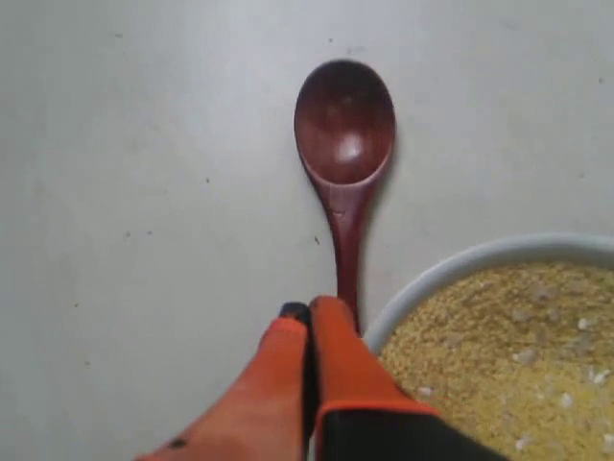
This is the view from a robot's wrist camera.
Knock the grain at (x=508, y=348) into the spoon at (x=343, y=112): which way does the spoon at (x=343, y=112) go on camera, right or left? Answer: Left.
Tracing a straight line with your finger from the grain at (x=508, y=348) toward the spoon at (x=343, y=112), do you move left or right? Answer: Left.
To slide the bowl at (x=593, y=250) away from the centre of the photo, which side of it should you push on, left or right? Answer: Left.
